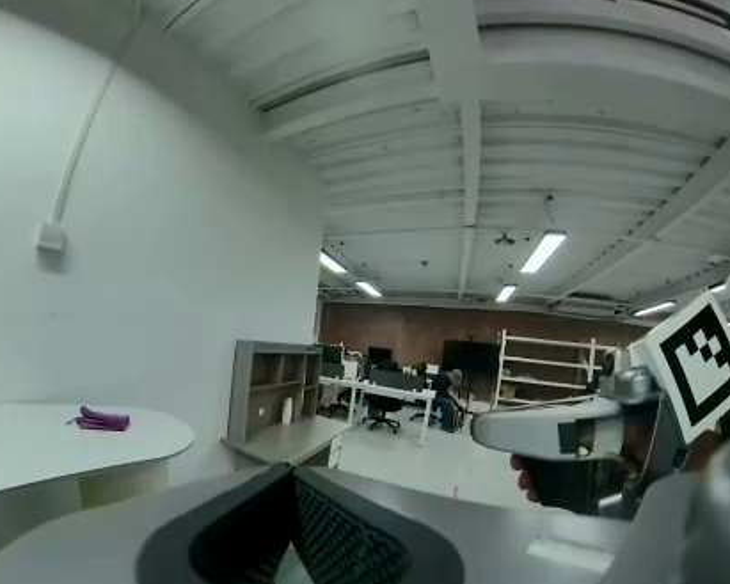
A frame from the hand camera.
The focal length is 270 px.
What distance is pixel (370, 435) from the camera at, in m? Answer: 3.799 meters.
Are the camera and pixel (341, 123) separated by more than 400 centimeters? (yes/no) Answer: No.
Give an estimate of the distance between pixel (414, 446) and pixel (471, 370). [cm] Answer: 276.8 centimeters.
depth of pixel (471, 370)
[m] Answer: 5.816 meters.
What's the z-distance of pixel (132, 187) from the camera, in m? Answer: 0.830 meters.
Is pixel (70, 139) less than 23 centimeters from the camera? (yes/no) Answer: No.
